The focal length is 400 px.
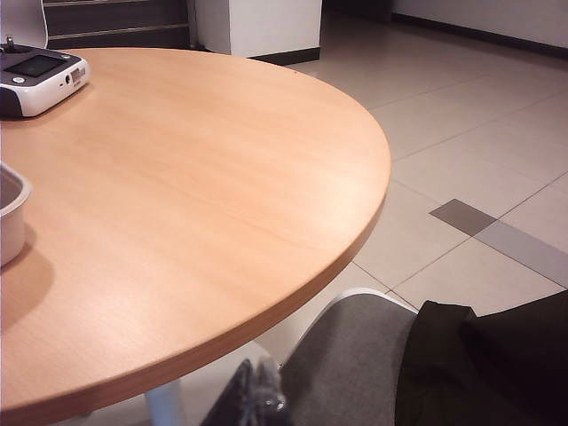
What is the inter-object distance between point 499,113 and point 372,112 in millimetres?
907

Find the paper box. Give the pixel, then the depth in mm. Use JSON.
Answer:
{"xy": [11, 214], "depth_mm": 276}

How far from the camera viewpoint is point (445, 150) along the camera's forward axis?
230.9cm

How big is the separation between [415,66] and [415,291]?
2.954 m

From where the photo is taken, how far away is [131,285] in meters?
0.293

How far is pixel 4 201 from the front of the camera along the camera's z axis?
0.333 meters

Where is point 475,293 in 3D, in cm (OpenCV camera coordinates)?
(63.0, 27.6, 137.3)

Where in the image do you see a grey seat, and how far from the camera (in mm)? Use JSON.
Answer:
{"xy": [355, 364], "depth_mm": 577}

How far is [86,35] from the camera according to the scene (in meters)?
3.029

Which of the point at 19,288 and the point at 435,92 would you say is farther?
the point at 435,92

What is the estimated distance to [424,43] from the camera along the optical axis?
4.543 metres

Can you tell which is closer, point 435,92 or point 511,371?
point 511,371

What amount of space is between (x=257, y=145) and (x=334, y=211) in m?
0.158

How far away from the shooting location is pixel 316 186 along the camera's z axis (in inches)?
16.47

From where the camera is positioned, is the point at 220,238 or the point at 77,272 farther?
the point at 220,238

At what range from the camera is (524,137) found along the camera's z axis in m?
2.519

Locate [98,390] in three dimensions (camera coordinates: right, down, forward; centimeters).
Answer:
(-11.0, 10.3, 23.3)

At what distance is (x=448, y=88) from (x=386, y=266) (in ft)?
7.657

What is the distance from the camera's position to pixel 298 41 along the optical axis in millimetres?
3639
